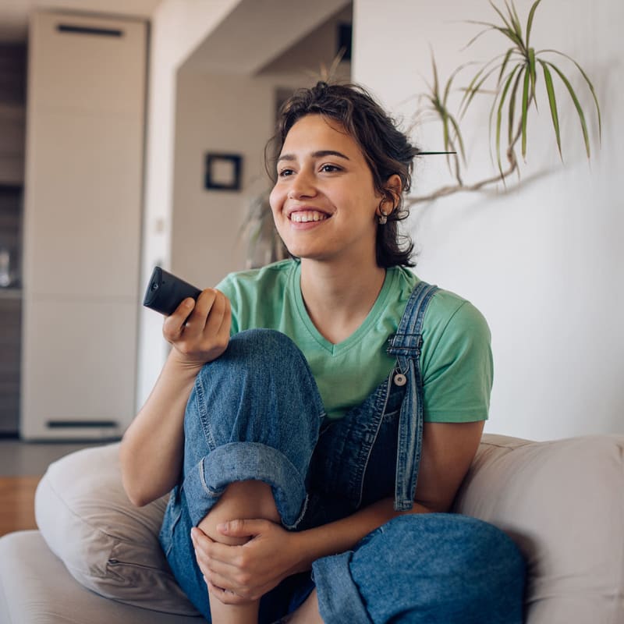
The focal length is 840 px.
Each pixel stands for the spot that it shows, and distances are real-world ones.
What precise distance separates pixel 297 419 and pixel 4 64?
5.26m

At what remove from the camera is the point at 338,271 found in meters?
1.54

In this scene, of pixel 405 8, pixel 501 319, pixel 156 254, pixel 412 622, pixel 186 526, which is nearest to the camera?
pixel 412 622

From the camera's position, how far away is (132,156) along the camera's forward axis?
5414 millimetres

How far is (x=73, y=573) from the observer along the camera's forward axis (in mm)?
1566

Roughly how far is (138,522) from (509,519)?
734 mm

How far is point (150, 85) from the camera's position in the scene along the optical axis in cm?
536

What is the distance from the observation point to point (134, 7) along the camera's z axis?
16.9 ft

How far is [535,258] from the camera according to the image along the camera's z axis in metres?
1.91

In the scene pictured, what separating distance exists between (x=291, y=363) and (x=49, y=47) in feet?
15.0

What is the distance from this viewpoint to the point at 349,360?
148 centimetres

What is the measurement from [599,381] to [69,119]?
4.36 meters

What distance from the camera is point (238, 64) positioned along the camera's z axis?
4734mm

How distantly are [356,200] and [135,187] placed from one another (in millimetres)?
4161

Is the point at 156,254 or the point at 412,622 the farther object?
the point at 156,254

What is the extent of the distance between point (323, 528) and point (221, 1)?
3.23m

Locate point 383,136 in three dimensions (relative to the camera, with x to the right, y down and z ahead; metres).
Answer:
(0.13, -0.33, 1.56)

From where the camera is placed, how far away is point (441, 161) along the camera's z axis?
2.33 metres

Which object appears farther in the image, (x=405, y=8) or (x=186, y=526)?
(x=405, y=8)

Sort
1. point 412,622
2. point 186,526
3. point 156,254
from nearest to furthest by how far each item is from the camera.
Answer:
point 412,622 → point 186,526 → point 156,254

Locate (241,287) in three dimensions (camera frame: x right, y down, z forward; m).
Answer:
(-0.14, -0.05, 1.60)

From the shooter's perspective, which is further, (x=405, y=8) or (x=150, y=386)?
(x=150, y=386)

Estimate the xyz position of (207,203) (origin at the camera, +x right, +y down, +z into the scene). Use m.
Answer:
(-0.60, -0.63, 4.82)
